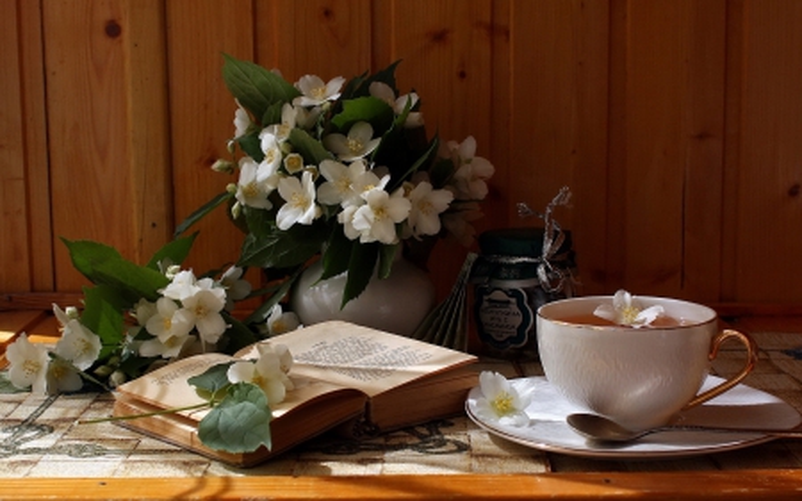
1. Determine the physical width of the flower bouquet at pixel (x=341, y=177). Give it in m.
0.173 m or so.
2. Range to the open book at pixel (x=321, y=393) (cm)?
I'd estimate 85.2 cm.
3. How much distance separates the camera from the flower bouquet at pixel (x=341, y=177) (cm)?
It's 100.8 cm away.
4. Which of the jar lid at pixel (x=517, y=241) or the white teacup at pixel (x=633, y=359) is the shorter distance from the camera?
The white teacup.
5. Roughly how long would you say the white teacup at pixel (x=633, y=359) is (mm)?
Estimated 111 mm.
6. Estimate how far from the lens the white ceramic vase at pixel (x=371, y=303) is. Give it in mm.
Looks like 1041 mm.
